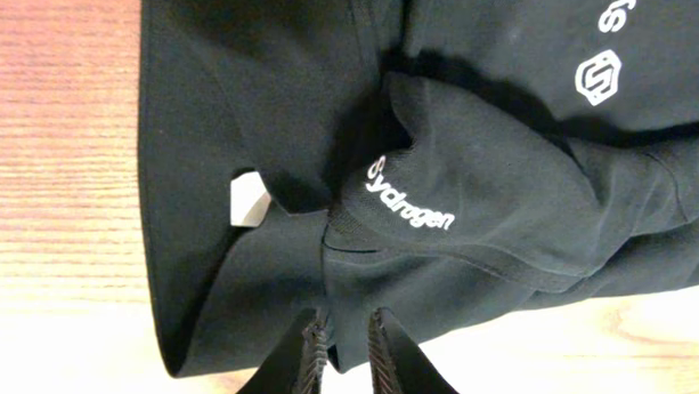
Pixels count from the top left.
**Question:** How much distance separates the camera from the point at <642, 370>? Tell me briefly.
**Answer:** The point at <642, 370> lies at roughly 274 millimetres from the camera.

**Question:** How much distance separates the camera from the point at <508, 200>? Tell me briefly.
**Answer:** The point at <508, 200> lies at roughly 150 millimetres from the camera.

**Question:** How much distance separates the camera from the point at <344, 244>? Tell me briefly.
**Answer:** The point at <344, 244> lies at roughly 173 millimetres from the camera.

